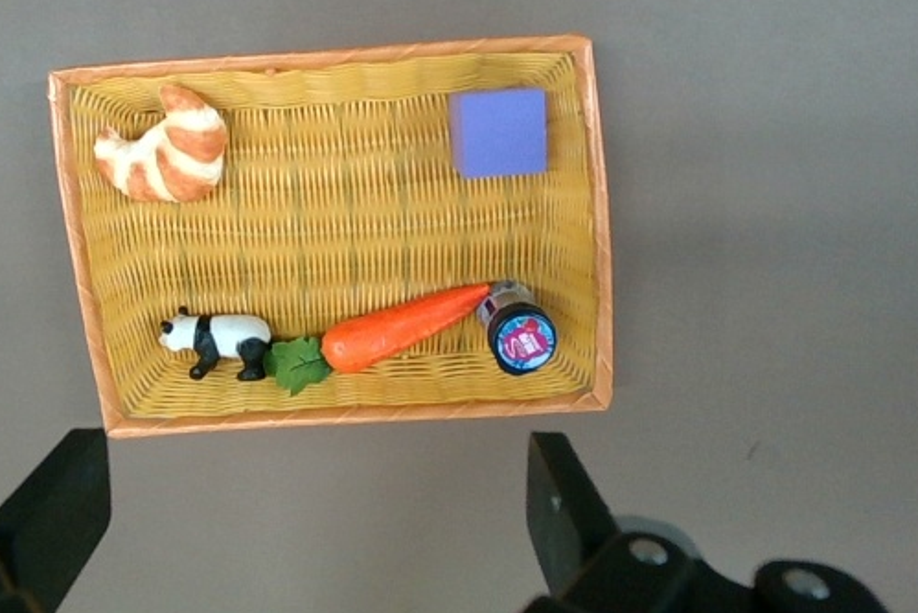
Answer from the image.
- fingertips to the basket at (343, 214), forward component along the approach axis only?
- 16.9in
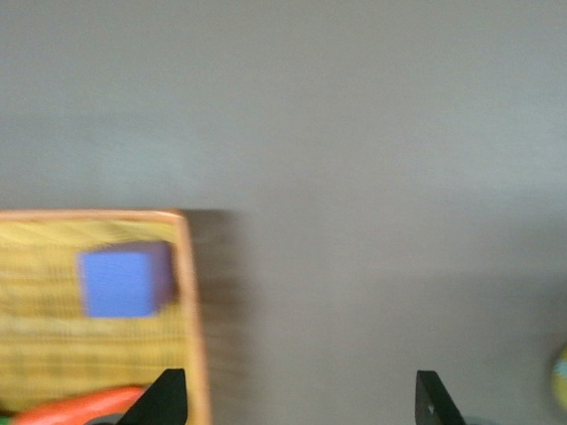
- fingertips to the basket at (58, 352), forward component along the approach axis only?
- 10.1in
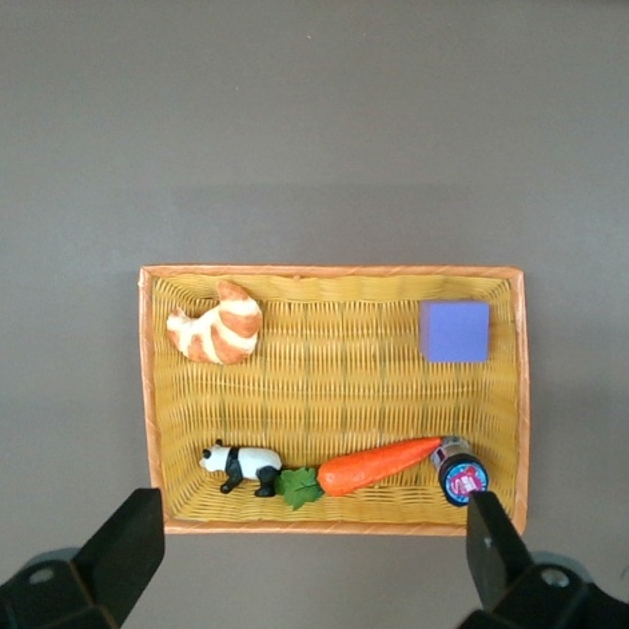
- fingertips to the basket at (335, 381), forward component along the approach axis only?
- 17.0in
